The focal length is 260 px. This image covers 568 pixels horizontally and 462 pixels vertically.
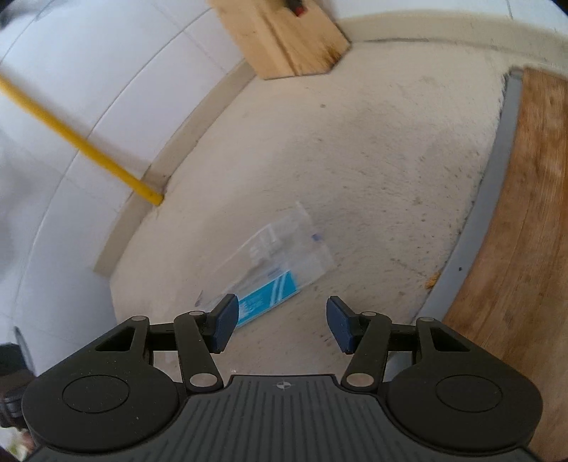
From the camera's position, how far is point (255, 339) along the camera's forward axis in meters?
0.212

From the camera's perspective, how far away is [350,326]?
0.097 metres

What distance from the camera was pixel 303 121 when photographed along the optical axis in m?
0.307

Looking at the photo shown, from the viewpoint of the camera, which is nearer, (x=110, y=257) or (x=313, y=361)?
(x=313, y=361)

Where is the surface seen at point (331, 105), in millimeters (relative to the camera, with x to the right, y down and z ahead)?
(57, -165, 290)

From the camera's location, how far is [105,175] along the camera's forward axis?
1.230ft

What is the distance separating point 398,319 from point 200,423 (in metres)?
0.144

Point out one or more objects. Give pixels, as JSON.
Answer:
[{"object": "wooden board", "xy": [525, 213]}]

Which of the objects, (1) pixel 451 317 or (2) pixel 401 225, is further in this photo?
(2) pixel 401 225

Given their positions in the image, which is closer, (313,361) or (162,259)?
(313,361)

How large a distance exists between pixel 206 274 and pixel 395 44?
1.293 feet

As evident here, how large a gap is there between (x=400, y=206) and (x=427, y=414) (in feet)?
0.556

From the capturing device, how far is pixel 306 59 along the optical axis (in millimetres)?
309

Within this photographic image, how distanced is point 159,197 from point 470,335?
46.5 centimetres

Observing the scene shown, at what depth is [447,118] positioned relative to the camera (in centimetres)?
19.1

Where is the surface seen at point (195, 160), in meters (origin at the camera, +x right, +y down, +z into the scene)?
(-0.158, -0.142, 0.436)

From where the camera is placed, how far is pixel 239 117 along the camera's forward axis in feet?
1.363

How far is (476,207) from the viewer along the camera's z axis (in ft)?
0.463
